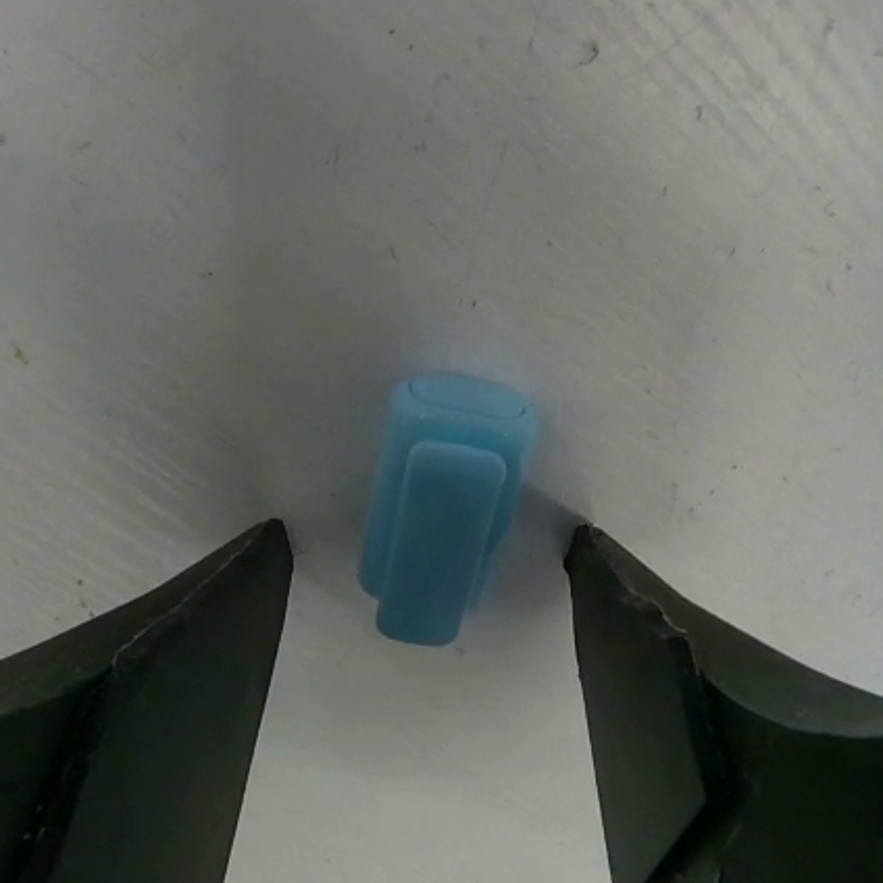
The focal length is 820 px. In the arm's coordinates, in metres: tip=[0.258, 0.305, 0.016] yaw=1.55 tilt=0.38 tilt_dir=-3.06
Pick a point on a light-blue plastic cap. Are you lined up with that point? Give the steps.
Light-blue plastic cap: at (450, 486)
Going straight down, the gripper lands at: (428, 542)
Error right in the picture ≈ 0.005 m
Error up in the picture ≈ 0.023 m
Picture right, in the arm's axes = (cos(yaw), sin(yaw)) = (cos(1.55), sin(1.55)) = (0.021, 1.000)
Picture up, in the arm's axes = (-sin(yaw), cos(yaw)) = (-1.000, 0.021)
Move = error right * picture right + error up * picture up = 0.005 * (0.021, 1.000) + 0.023 * (-1.000, 0.021) = (-0.023, 0.005) m
New position = tip + move = (0.258, 0.305) + (-0.023, 0.005) = (0.235, 0.310) m
Distance to move = sqrt((-0.023)^2 + 0.005^2) = 0.024 m
Lined up (within 0.02 m)? 0.024 >= 0.02, so no
